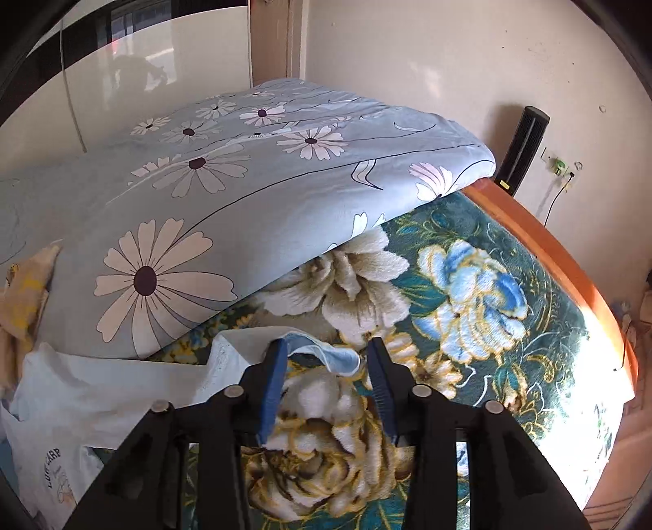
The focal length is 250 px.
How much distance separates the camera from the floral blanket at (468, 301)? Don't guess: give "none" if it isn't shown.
Approximately 311 mm.
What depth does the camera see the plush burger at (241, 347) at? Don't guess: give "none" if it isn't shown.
none
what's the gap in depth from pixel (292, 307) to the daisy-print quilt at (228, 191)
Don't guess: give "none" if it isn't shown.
It's 46 mm deeper.
